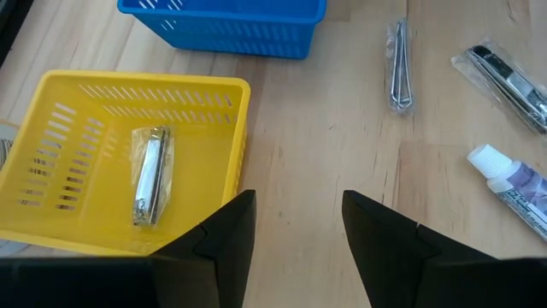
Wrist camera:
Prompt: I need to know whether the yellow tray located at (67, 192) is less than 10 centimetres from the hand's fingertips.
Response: No.

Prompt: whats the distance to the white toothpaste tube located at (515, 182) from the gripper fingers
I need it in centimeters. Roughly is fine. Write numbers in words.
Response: Fifteen centimetres.

